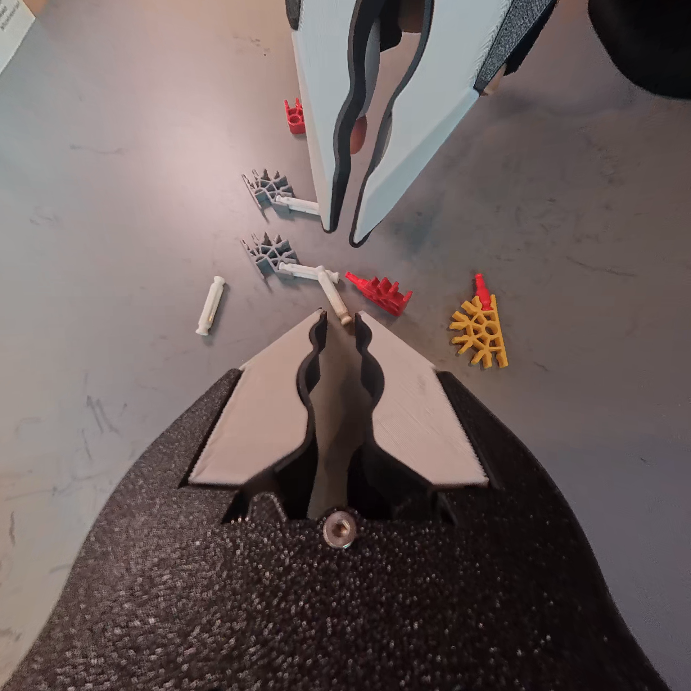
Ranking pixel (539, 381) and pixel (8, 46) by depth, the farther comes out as pixel (8, 46).
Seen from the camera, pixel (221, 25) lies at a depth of 22.3 cm.
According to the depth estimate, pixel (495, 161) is 18.0 cm from the camera.
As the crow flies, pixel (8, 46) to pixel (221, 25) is 16.0 cm.
